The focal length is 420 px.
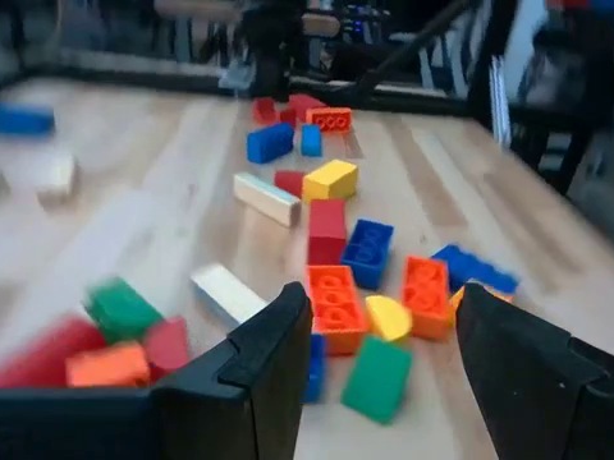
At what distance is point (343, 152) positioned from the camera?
1.535ft

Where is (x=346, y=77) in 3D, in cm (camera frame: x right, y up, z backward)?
(6.5, 25.0, -67.4)

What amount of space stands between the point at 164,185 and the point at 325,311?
0.206 m

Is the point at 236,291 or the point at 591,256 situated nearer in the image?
the point at 236,291

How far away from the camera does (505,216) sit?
0.387 m

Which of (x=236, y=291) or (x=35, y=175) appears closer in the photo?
(x=236, y=291)

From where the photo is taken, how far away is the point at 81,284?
0.872ft

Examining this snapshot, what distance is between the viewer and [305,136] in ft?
1.536

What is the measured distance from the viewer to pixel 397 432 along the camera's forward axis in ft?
0.659

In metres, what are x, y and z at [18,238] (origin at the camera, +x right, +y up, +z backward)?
(-0.194, -0.006, -0.295)

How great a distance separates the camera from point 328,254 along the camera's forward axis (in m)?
0.294

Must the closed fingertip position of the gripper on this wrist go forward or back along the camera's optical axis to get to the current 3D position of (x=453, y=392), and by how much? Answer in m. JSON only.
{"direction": "forward", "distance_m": 0.114}

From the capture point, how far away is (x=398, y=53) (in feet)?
2.125

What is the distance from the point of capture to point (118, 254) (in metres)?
0.291

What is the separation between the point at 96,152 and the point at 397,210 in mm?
286

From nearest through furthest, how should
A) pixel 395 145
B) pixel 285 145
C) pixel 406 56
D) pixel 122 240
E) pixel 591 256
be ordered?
pixel 122 240 < pixel 591 256 < pixel 285 145 < pixel 395 145 < pixel 406 56

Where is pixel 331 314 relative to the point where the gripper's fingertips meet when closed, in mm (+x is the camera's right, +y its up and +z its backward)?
(-5, -29, -130)

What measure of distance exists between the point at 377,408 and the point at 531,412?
15.2cm

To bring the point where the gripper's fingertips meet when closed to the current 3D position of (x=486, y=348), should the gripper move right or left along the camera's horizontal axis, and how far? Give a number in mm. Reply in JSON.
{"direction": "right", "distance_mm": 17}

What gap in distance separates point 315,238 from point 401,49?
482 millimetres

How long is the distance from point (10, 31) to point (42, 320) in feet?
1.980

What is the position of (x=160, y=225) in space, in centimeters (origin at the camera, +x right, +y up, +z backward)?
(-11.0, 0.3, -32.3)

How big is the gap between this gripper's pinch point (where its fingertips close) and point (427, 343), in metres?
0.160

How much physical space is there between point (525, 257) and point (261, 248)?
21.8cm

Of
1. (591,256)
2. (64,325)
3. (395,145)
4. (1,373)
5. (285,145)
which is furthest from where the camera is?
(395,145)

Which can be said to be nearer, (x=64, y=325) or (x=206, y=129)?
(x=64, y=325)

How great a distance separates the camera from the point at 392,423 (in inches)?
8.05
